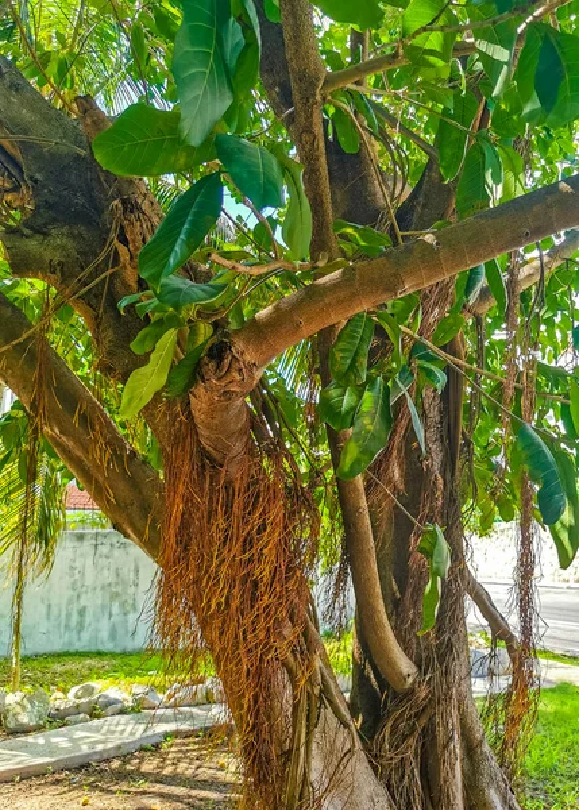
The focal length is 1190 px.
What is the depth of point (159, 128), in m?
2.164
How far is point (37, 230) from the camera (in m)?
3.245
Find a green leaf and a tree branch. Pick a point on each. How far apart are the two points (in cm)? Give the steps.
Green leaf: at (147, 145), depth: about 216.5 cm
Tree branch: at (381, 66), depth: about 242.4 cm
Offset across the image: about 49.6 cm
Depth offset = 242.4 - 216.5 = 25.9 cm
Total distance = sqrt(offset across the image^2 + depth offset^2) = sqrt(49.6^2 + 25.9^2) = 56.0 cm
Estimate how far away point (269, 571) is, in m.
2.960
